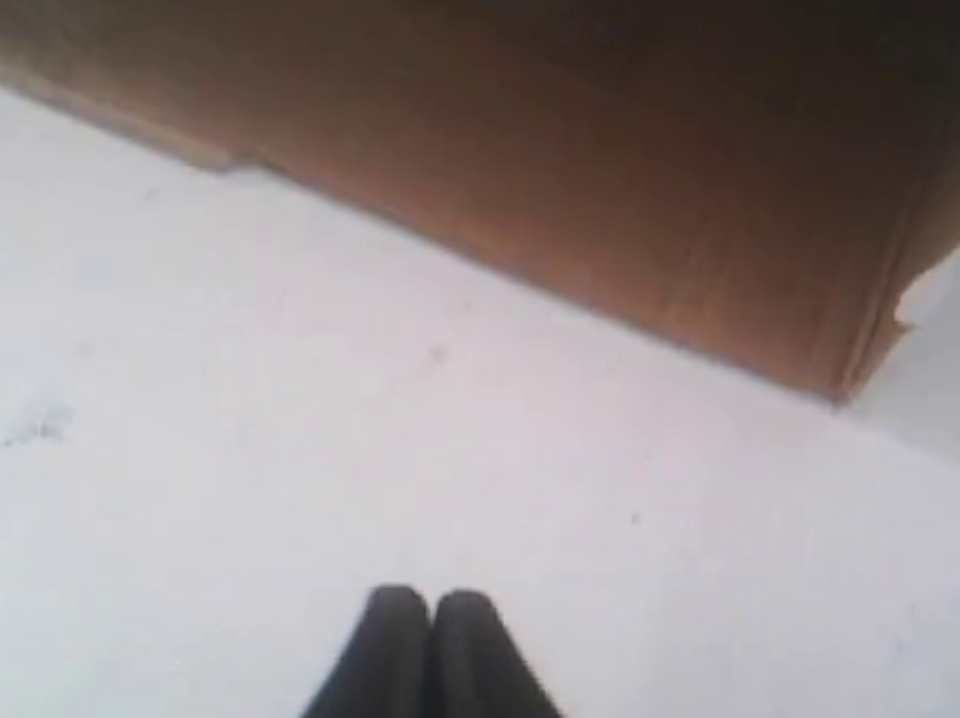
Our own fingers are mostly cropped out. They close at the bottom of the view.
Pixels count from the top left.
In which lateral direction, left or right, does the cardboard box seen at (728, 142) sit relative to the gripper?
right
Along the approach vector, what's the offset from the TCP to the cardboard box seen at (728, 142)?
around 11.1 cm
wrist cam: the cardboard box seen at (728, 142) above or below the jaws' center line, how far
up by 4.5 cm
